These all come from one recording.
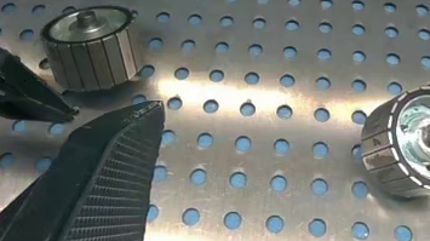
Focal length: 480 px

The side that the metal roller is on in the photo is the left.
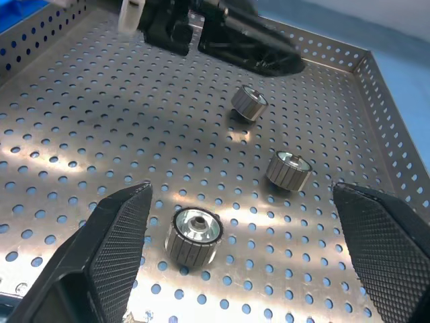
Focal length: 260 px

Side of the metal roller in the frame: right.
